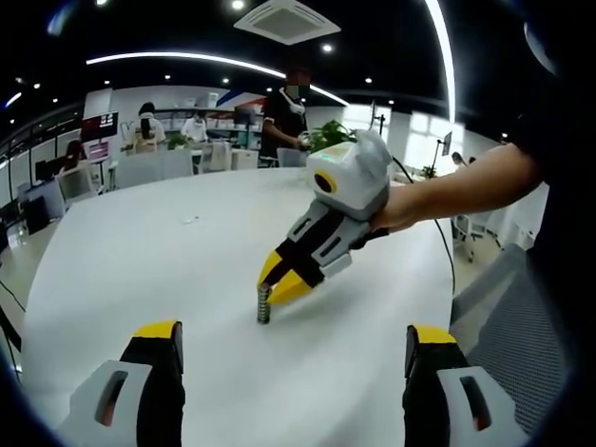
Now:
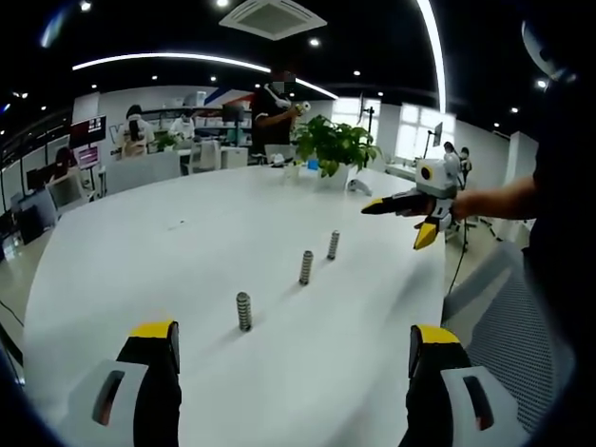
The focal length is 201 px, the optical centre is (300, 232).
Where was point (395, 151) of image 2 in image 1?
[404, 160]
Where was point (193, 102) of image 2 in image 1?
[205, 103]
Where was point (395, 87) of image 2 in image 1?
[406, 96]
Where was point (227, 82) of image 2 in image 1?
[239, 85]
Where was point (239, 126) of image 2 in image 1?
[250, 130]
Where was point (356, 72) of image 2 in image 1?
[368, 80]
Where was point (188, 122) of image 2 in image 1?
[201, 122]
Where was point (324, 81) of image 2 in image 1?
[336, 87]
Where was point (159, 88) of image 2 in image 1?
[171, 88]
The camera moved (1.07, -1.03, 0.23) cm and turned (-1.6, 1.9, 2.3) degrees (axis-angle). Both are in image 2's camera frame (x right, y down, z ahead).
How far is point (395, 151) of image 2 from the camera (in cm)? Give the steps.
In image 1: (404, 160)
Lens distortion: too large to triangulate
Estimated depth ~ 451.0 cm
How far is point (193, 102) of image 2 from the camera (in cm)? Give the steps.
In image 1: (205, 103)
Lens distortion: too large to triangulate
Estimated depth ~ 366.3 cm
